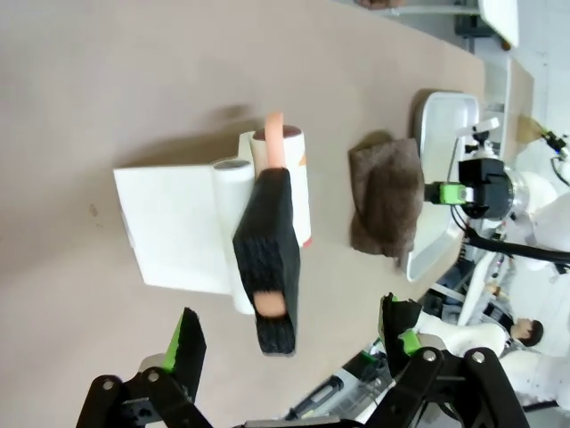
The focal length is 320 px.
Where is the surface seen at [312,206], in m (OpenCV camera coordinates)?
(0.025, -0.028, 0.375)

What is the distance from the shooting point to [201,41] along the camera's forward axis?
0.22m

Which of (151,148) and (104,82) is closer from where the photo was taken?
(104,82)

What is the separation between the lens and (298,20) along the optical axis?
10.69 inches

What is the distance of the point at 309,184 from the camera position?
35.9 centimetres

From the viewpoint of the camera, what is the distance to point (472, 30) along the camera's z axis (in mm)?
2679

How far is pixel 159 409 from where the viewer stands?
78 millimetres

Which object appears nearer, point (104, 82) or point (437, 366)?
point (437, 366)

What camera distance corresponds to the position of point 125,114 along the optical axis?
0.663 ft

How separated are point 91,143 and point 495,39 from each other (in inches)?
161.31

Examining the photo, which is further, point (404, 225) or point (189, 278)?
point (404, 225)

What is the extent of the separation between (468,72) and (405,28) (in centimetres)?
32.6

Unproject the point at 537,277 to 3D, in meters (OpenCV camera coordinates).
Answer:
(2.965, 0.565, 3.047)

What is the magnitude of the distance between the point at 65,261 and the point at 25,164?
80mm

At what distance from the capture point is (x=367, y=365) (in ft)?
2.83

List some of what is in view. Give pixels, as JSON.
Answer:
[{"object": "handle", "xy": [275, 143]}]

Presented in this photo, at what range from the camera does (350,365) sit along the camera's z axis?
34.76 inches

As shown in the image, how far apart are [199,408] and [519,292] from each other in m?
4.19
